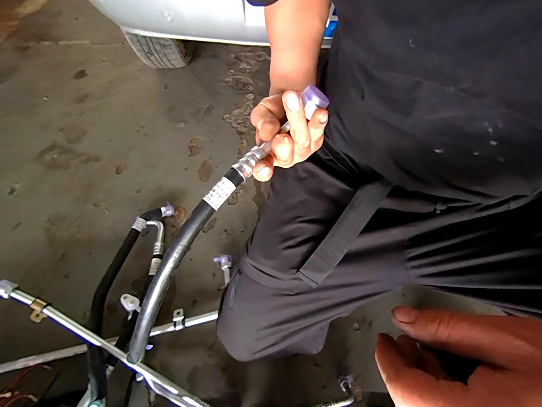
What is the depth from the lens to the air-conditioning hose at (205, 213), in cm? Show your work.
Opposite edges: (320, 90), (128, 355)
Actual span across the line of sight ~ 32.8 cm
Span in pixels = sqrt((320 - 128)**2 + (355 - 90)**2) = 327 px
Focal length ~ 240 px
Distance = focal length * actual span / span in pixels = 240 * 32.8 / 327 = 24.1 cm
